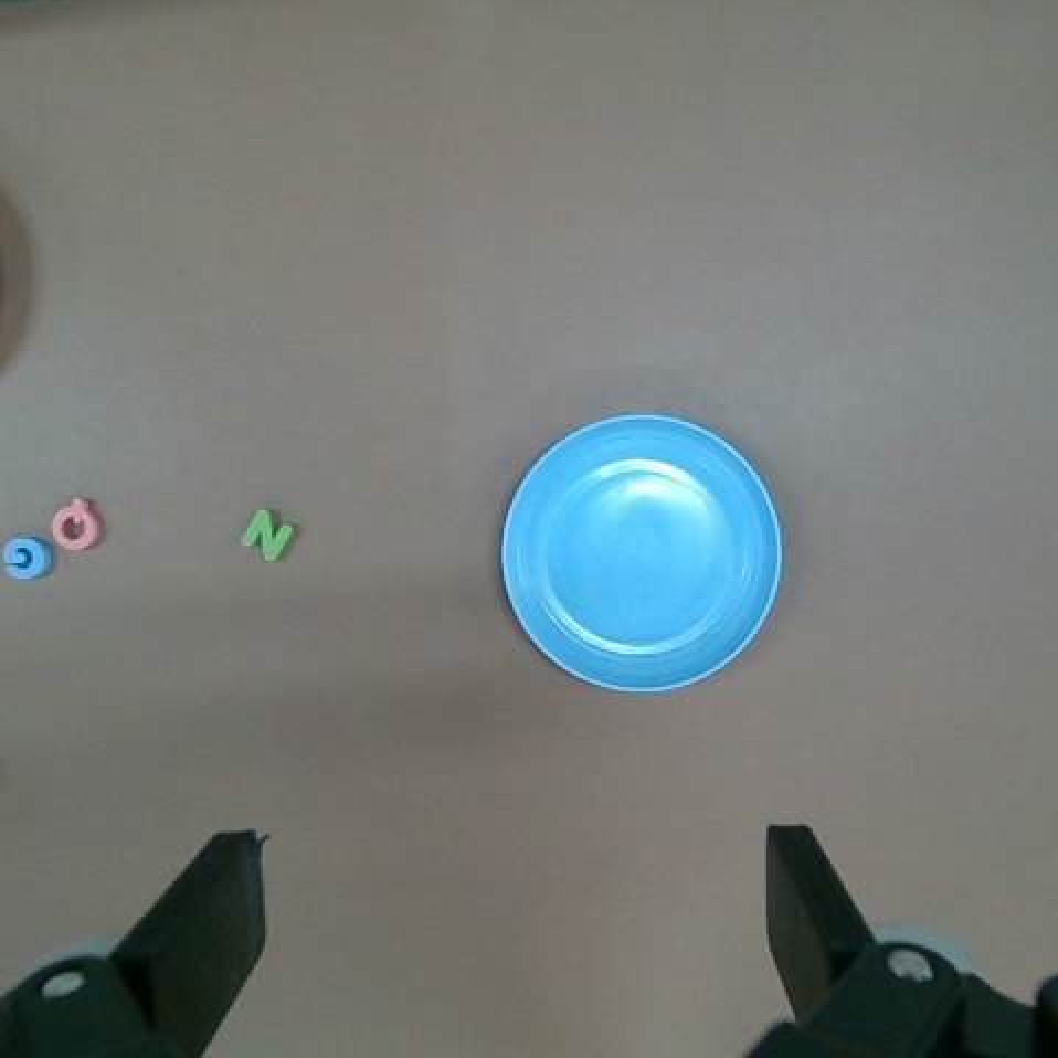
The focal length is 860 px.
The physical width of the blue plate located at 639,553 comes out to 8in.
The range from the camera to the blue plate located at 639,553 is 25in.
